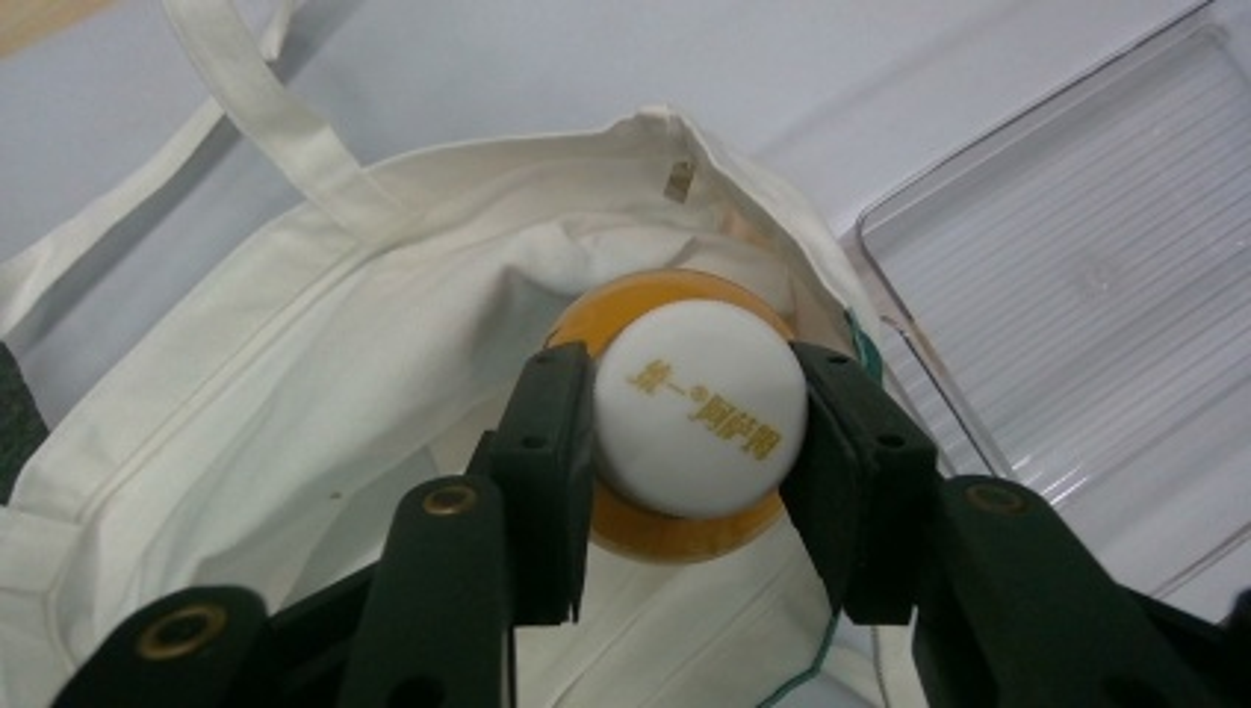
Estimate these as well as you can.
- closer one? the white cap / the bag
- I'd say the white cap.
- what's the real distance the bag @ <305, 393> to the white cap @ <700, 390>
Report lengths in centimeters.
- About 15.0 cm apart.
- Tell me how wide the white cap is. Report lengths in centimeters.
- I'd put it at 3.0 cm.
